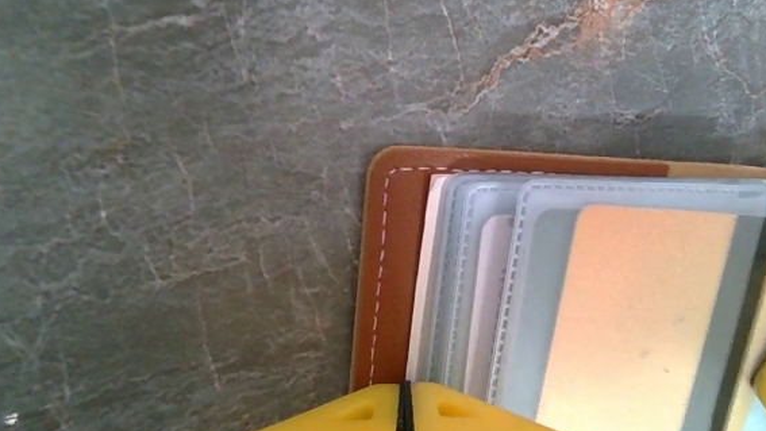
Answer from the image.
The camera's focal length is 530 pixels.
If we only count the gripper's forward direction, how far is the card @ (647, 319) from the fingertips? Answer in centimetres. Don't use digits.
one centimetre
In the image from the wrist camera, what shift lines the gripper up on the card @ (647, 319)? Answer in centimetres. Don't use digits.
right by five centimetres, then up by one centimetre
